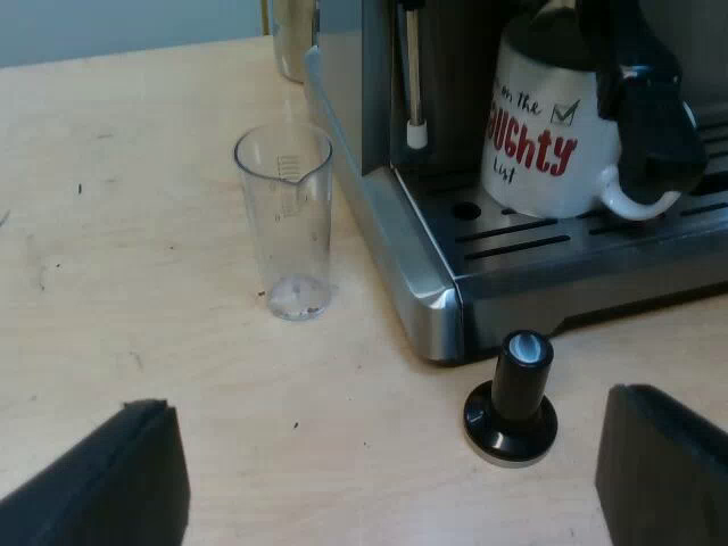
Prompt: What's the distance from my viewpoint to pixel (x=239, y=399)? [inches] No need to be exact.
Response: Pixel (x=239, y=399) lies at roughly 15 in from the camera.

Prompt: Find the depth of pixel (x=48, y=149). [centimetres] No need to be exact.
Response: The distance between the lens and pixel (x=48, y=149) is 55 cm.

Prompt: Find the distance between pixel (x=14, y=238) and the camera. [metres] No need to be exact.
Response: Pixel (x=14, y=238) has a depth from the camera of 0.48 m.

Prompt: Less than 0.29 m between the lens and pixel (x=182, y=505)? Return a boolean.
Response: true

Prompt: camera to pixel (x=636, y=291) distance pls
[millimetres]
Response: Pixel (x=636, y=291) is at a depth of 405 mm.

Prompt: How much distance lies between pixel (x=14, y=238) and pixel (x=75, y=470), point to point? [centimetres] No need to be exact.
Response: distance from pixel (x=14, y=238) to pixel (x=75, y=470) is roughly 45 cm

